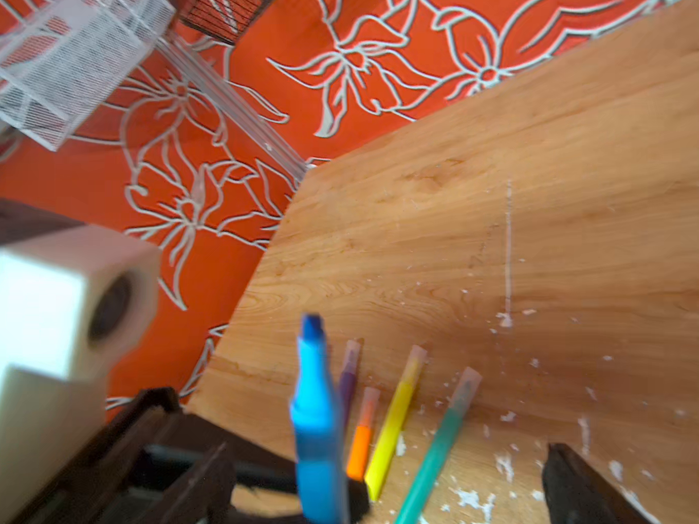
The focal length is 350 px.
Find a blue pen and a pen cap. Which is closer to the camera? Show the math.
Blue pen: pixel (324, 417), depth ~ 14.3 cm
Pen cap: pixel (471, 378), depth ~ 29.7 cm
Compare the depths: 14.3 < 29.7
Closer: blue pen
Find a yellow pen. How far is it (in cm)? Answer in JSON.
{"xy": [382, 457], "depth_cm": 30.9}
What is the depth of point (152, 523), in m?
0.069
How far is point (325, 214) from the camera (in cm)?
66.0
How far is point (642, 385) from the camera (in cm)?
22.5
